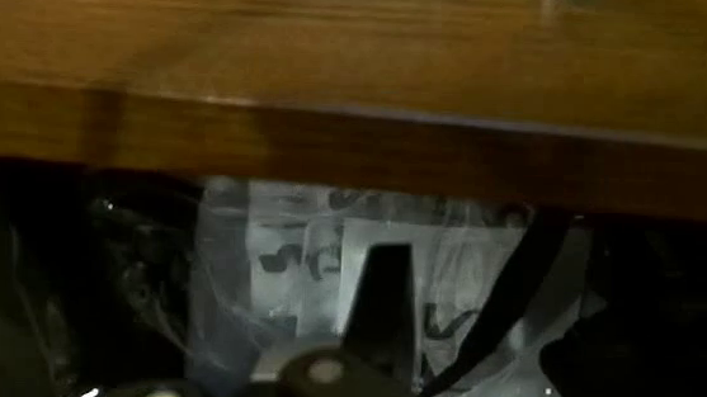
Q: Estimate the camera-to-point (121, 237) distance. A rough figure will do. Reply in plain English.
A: From the viewpoint of this photo, point (121, 237) is 282 millimeters away.
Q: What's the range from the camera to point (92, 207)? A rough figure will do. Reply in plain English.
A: Relative to the camera, point (92, 207) sits at a depth of 275 millimeters.
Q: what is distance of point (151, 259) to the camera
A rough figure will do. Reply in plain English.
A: Measured from the camera, point (151, 259) is 285 millimeters away.
